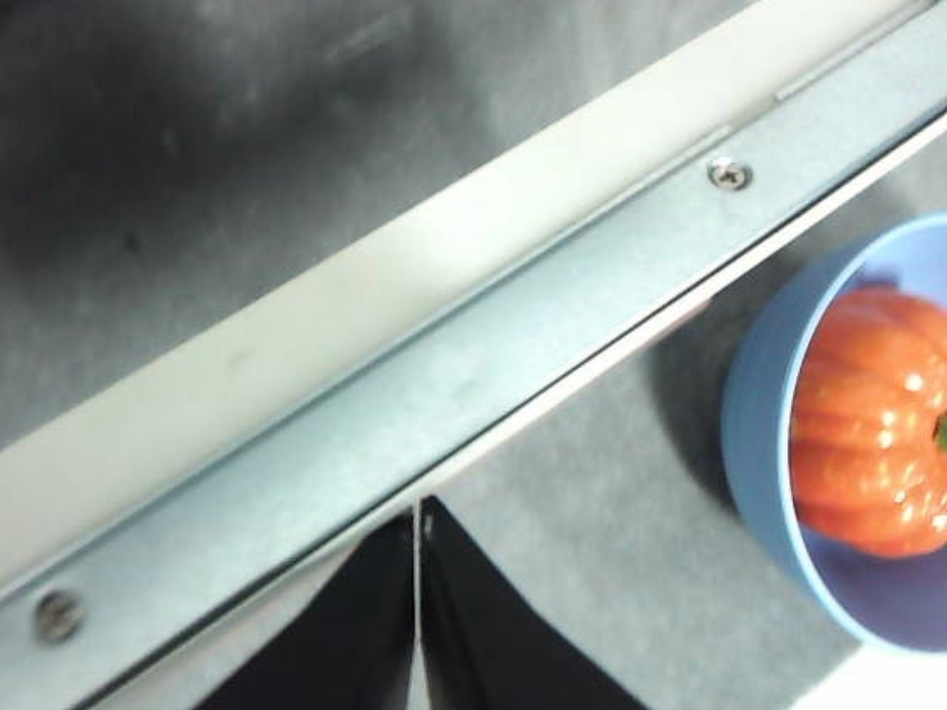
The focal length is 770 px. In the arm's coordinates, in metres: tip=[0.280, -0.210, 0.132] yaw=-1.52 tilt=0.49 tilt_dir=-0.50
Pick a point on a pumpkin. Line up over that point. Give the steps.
Pumpkin: pixel (869, 404)
Where the gripper would land: (321, 455)
Gap right in the picture ≈ 0.153 m
Gap up in the picture ≈ 0.015 m
Picture right, in the arm's axes = (cos(yaw), sin(yaw)) = (cos(-1.52), sin(-1.52)) = (0.051, -0.999)
Picture up, in the arm's axes = (-sin(yaw), cos(yaw)) = (0.999, 0.051)
Move = gap right × picture right + gap up × picture up = 0.153 × (0.051, -0.999) + 0.015 × (0.999, 0.051) = (0.023, -0.152) m
New position = tip + move = (0.280, -0.210) + (0.023, -0.152) = (0.303, -0.362) m
Distance to move = √(0.023² + (-0.152)²) = 0.154 m
Lined up already (within 0.02 m)? 0.154 ≥ 0.02, so no
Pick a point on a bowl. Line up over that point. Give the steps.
Bowl: pixel (888, 602)
Where the gripper would land: (321, 455)
Gap right in the picture ≈ 0.184 m
Gap up in the picture ≈ -0.051 m
Picture right, in the arm's axes = (cos(yaw), sin(yaw)) = (cos(-1.52), sin(-1.52)) = (0.051, -0.999)
Picture up, in the arm's axes = (-sin(yaw), cos(yaw)) = (0.999, 0.051)
Move = gap right × picture right + gap up × picture up = 0.184 × (0.051, -0.999) + (-0.051) × (0.999, 0.051) = (-0.042, -0.186) m
New position = tip + move = (0.280, -0.210) + (-0.042, -0.186) = (0.238, -0.396) m
Distance to move = √((-0.042)² + (-0.186)²) = 0.191 m
Lined up already (within 0.02 m)? 0.191 ≥ 0.02, so no
